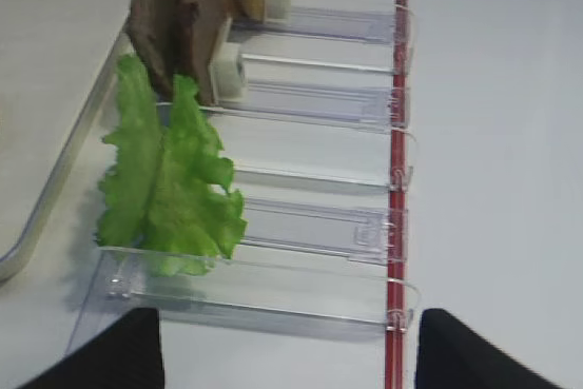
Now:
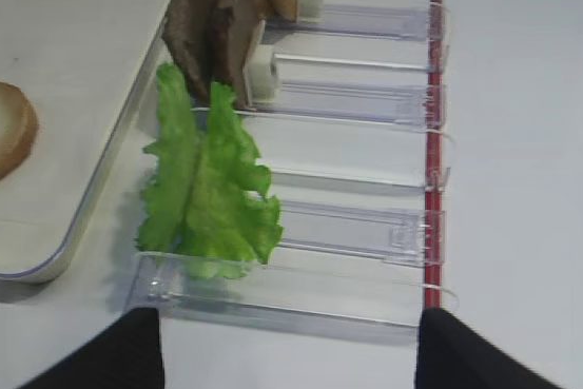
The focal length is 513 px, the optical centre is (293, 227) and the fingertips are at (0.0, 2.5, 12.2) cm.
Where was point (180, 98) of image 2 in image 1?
[142, 89]
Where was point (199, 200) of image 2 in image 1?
[162, 195]
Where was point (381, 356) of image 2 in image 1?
[346, 353]
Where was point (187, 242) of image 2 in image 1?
[149, 239]
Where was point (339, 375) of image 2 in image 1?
[305, 373]
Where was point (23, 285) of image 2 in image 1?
out of view
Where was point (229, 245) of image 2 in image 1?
[192, 240]
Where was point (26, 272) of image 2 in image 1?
out of view
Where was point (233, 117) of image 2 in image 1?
[196, 110]
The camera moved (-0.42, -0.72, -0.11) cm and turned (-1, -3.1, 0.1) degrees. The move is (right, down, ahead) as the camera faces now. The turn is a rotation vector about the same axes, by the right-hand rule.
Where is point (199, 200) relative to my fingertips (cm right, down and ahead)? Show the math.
In image 1: (162, 195)
Lens distortion: small
With the camera's turn undone = (162, 195) rotated by (1, 3.1, -0.1) degrees = (191, 187)
Disparity in y = 187 - 200 = -13 px
Pixels from centre = 187 - 227 = -40 px
Depth = (focal length * move down - pixels from centre * move ahead) / disparity = (513 * (-0.72) - (-40) * (-0.11)) / (-13) = (-369.36 - 4.4) / (-13) = -373.76 / (-13) = 28.8 cm
Right of the camera = (x - centre x) * depth / focal length = (199 - 293) * 28.8 / 513 = -5.3 cm
Down from the camera = (y - centre y) * depth / focal length = (200 - 227) * 28.8 / 513 = -1.5 cm
From the fingertips = (right, down, depth) - fingertips = (-5.3, -1.5, 28.8) - (0.0, 2.5, 12.2) = (-5.3, -4.0, 16.6) cm
Between the fingers? no
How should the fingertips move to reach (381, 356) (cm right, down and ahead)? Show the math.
In image 1: (346, 353)
Lens distortion: small
With the camera's turn undone = (346, 353) rotated by (1, 3.1, -0.1) degrees = (374, 344)
Disparity in y = 344 - 356 = -12 px
Pixels from centre = 344 - 227 = 117 px
Depth = (focal length * move down - pixels from centre * move ahead) / disparity = (513 * (-0.72) - 117 * (-0.11)) / (-12) = (-369.36 - (-12.87)) / (-12) = -356.49 / (-12) = 29.7 cm
Right of the camera = (x - centre x) * depth / focal length = (381 - 293) * 29.7 / 513 = 5.1 cm
Down from the camera = (y - centre y) * depth / focal length = (356 - 227) * 29.7 / 513 = 7.5 cm
From the fingertips = (right, down, depth) - fingertips = (5.1, 7.5, 29.7) - (0.0, 2.5, 12.2) = (5.1, 5.0, 17.5) cm
Between the fingers? no
